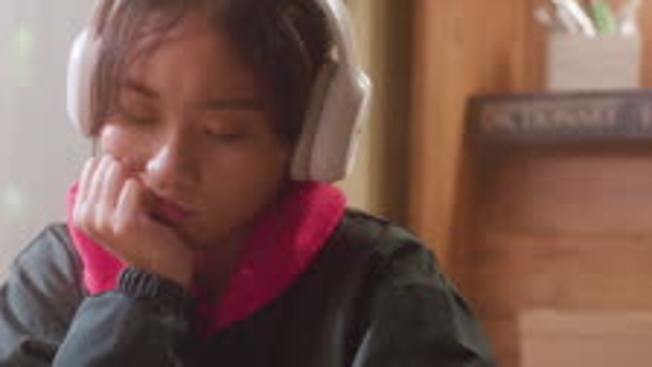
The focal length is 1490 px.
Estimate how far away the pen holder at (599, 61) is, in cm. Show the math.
Endpoints: (545, 61), (641, 61)
True size ≈ 16.6 cm
Apparent size = 641 − 545 = 96 px
Distance from the camera = focal length × true size / apparent size = 1490 × 16.6 / 96 = 257.6 cm
